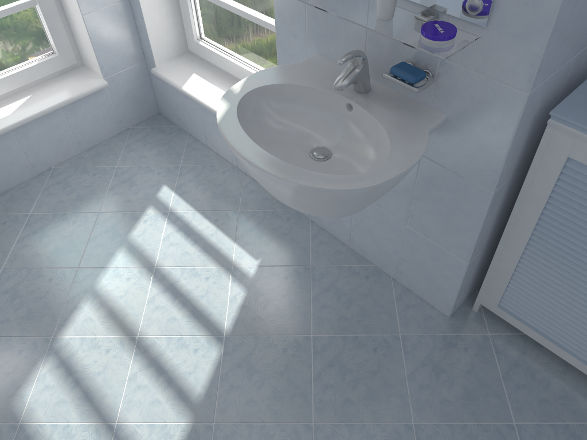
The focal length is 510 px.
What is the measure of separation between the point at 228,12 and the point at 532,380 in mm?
1952

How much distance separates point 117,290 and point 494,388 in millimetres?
1494

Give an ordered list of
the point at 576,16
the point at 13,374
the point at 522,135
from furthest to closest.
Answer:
the point at 13,374
the point at 522,135
the point at 576,16

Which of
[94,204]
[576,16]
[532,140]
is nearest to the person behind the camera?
[576,16]

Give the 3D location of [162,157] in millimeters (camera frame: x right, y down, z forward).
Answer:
(-690, -331, 2680)

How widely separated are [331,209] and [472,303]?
36.9 inches

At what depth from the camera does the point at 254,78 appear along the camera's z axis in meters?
1.61

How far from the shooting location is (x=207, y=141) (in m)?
2.69

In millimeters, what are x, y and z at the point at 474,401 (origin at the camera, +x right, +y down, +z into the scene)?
(619, 619, 1735)

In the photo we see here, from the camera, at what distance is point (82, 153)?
272 centimetres

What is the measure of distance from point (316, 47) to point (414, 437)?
4.34ft

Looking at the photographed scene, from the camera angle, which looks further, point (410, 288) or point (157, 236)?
point (157, 236)

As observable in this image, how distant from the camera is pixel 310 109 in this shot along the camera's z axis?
162 centimetres

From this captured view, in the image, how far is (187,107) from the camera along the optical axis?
266cm

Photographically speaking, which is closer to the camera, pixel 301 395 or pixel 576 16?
pixel 576 16

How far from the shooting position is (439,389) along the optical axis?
69.7 inches

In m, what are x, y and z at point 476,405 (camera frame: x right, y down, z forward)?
(0.62, 0.63, 1.72)

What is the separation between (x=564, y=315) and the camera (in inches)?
65.7

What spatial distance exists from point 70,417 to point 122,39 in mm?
1786

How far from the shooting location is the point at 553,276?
5.28ft

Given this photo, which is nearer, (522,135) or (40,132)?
(522,135)

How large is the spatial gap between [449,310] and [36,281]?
1.69m

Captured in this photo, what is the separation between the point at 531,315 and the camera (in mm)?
1777
